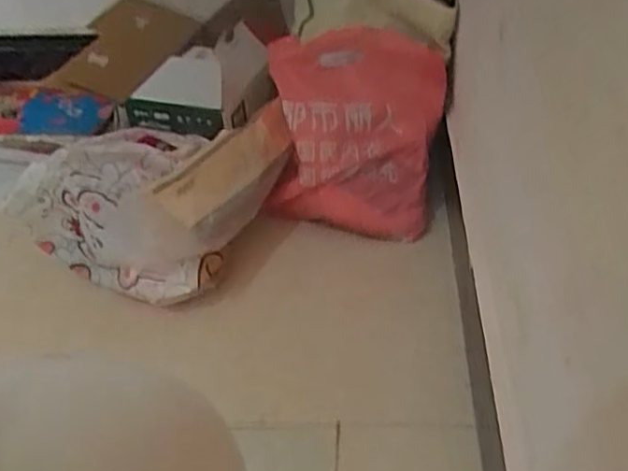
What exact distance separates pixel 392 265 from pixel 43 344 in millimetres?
522

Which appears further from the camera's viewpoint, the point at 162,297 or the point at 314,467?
the point at 162,297

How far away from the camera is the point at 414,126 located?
1.06 m

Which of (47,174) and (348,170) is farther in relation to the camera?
(348,170)

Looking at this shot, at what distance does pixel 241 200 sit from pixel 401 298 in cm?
27.6

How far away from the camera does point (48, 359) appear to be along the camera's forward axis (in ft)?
3.27

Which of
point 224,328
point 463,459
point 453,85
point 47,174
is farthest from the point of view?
point 453,85

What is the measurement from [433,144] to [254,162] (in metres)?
0.32

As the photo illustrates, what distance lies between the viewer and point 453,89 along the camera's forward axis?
1.15 metres

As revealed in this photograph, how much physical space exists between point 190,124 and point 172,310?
0.866 feet

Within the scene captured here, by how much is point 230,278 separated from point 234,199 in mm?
116

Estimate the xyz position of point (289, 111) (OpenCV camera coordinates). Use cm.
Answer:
(-3.5, -17.5, 94.0)

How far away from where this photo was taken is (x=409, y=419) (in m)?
0.77

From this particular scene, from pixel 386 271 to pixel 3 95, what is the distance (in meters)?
0.71

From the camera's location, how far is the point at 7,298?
3.160ft

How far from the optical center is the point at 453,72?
1183 mm

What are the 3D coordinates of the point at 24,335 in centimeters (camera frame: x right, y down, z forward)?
(-41.8, 14.4, 98.7)

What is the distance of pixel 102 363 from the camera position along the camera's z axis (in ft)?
3.17

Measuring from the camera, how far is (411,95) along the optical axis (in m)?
1.02

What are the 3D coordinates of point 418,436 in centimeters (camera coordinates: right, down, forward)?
(11.9, 23.0, 75.0)

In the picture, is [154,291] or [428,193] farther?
[428,193]

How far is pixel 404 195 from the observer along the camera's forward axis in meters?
1.00

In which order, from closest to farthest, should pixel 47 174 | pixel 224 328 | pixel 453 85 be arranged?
pixel 47 174
pixel 224 328
pixel 453 85
